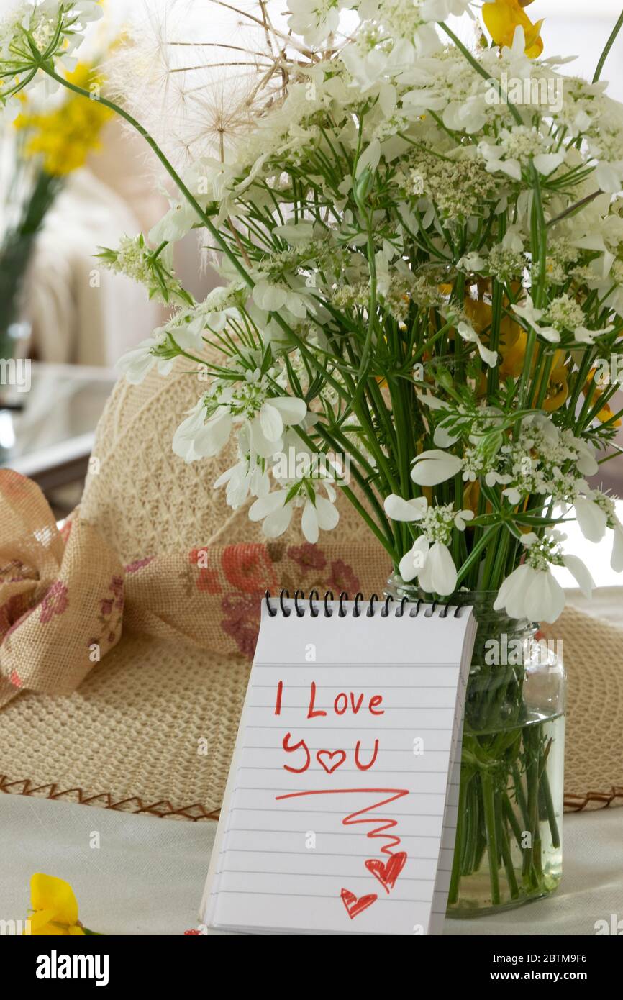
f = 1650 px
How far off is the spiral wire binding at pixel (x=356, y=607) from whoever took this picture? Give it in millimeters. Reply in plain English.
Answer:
The estimated depth of the spiral wire binding at pixel (x=356, y=607) from the camera is 708 mm.
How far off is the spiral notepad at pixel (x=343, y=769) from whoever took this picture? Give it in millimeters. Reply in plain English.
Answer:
The estimated depth of the spiral notepad at pixel (x=343, y=769) from the camera is 684 mm.
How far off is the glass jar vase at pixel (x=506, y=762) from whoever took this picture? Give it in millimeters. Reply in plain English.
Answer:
The estimated depth of the glass jar vase at pixel (x=506, y=762) from the camera is 709 mm.
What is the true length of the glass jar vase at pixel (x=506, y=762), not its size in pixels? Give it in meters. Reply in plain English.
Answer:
The actual length of the glass jar vase at pixel (x=506, y=762) is close to 0.135 m.
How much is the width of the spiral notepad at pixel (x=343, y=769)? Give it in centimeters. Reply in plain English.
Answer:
The width of the spiral notepad at pixel (x=343, y=769) is 9.3 cm.
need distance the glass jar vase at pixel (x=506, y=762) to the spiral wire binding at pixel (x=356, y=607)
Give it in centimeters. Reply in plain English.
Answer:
Measured point to point, the glass jar vase at pixel (x=506, y=762) and the spiral wire binding at pixel (x=356, y=607) are 9.3 cm apart.
